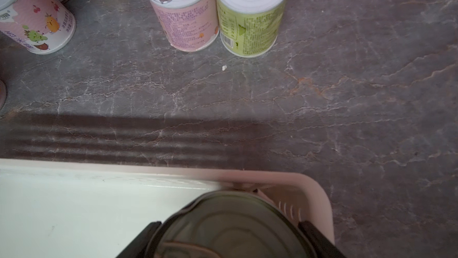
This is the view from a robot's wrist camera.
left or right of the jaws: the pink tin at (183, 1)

Left

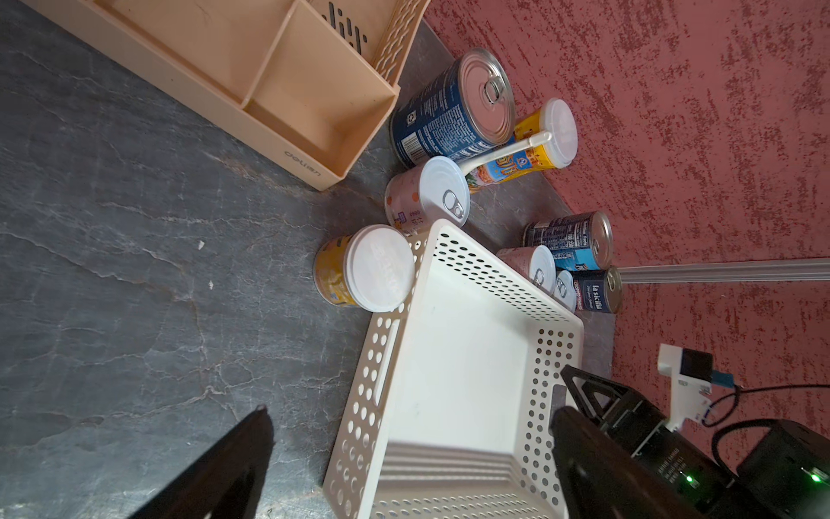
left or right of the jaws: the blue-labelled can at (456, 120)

Right

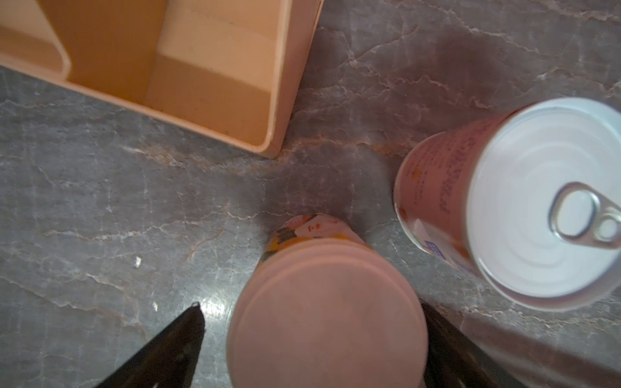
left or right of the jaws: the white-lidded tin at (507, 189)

Right

